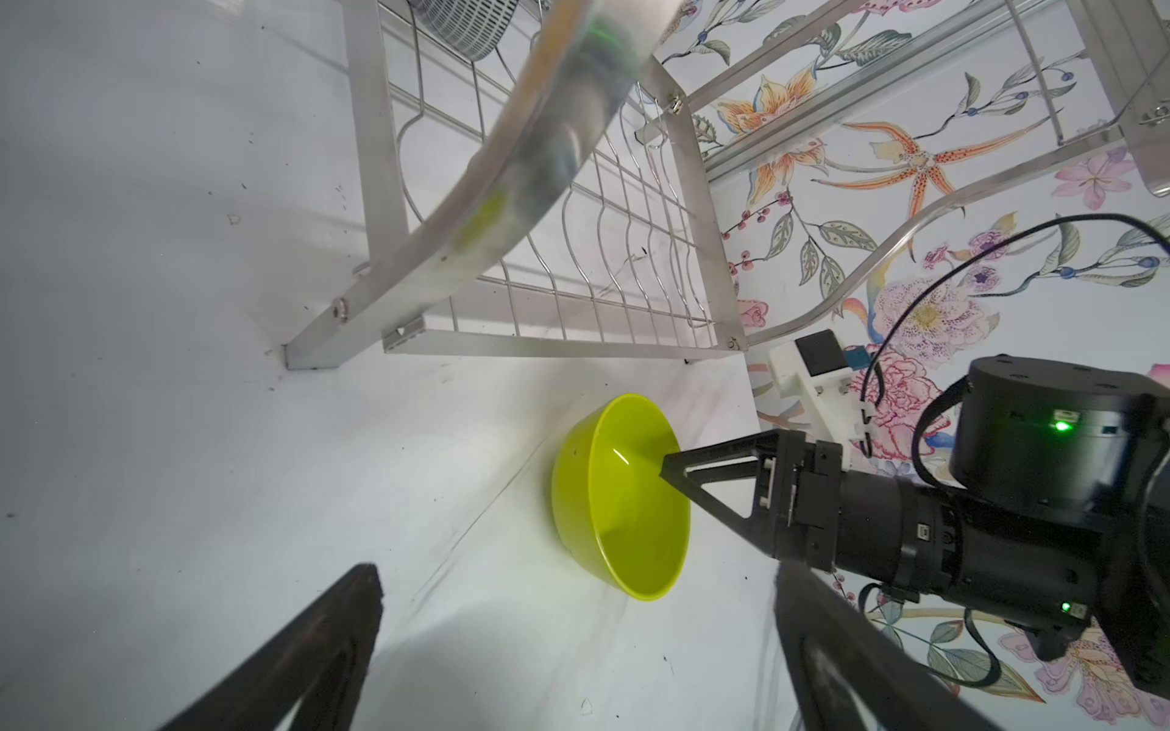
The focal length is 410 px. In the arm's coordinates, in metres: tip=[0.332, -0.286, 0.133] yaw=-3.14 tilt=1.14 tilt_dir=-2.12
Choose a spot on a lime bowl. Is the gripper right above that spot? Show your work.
Lime bowl: at (619, 511)
Spot straight below the gripper: (347, 576)
Gap right in the image ≈ 0.176 m
Gap up in the image ≈ 0.033 m
Image right, in the arm's axes = (cos(yaw), sin(yaw)) = (cos(-3.14), sin(-3.14)) = (-1.000, -0.002)
Image up, in the arm's axes = (-sin(yaw), cos(yaw)) = (0.002, -1.000)
Move = gap right · image right + gap up · image up = 0.176 · (-1.000, -0.002) + 0.033 · (0.002, -1.000) = (-0.176, -0.033) m
Target = tip + move = (0.332, -0.286) + (-0.176, -0.033) = (0.156, -0.319) m
Distance to move = √((-0.176)² + (-0.033)²) = 0.179 m
Lined up (within 0.02 m)? 0.179 ≥ 0.02, so no
